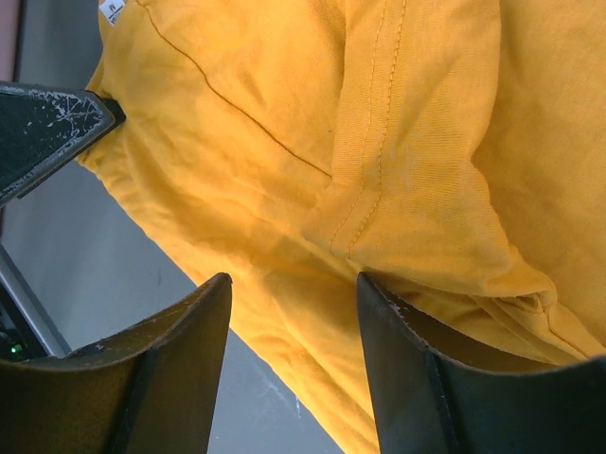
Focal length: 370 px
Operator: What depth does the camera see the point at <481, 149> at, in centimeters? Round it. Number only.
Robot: 11
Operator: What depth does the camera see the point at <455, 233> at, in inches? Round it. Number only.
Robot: 4
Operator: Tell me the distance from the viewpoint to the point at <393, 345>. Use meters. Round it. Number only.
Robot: 0.09
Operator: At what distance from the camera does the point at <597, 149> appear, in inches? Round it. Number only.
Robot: 4
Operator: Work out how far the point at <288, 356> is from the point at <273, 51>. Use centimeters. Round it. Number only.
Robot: 13
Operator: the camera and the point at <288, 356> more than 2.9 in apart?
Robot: yes
